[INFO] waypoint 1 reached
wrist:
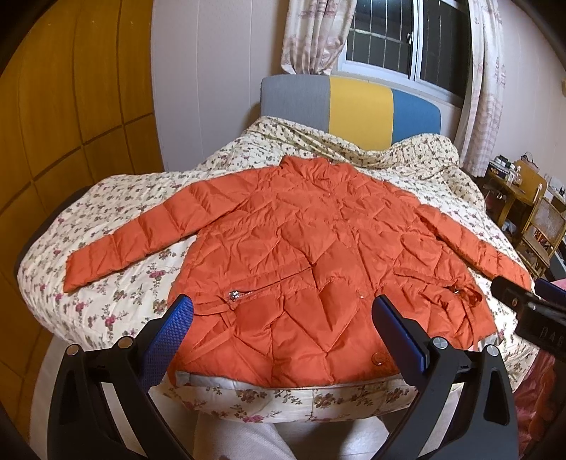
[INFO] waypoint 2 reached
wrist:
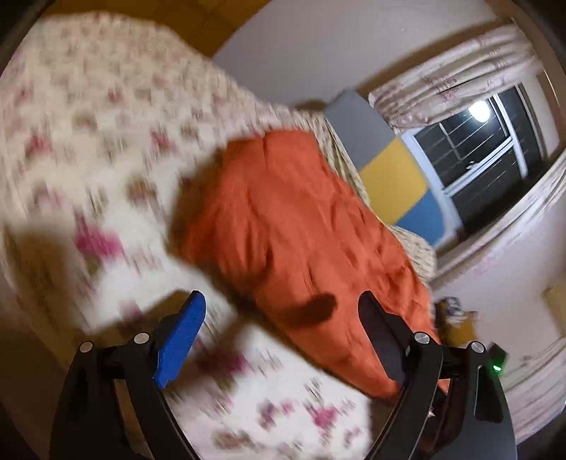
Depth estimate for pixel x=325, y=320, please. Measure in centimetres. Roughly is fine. About 12 centimetres.
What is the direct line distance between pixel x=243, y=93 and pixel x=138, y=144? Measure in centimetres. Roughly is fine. About 40 centimetres.
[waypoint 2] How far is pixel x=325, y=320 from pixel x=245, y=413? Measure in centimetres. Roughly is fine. About 8 centimetres.
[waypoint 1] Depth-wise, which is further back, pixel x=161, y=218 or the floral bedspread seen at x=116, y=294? Pixel x=161, y=218.
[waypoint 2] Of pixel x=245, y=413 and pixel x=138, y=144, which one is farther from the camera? Pixel x=138, y=144.
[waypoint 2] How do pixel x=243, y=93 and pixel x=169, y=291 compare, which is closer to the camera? Pixel x=169, y=291.
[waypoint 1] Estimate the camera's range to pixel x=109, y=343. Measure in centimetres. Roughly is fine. About 21 centimetres.
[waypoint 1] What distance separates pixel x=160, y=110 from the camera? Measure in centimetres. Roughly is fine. About 131 centimetres.
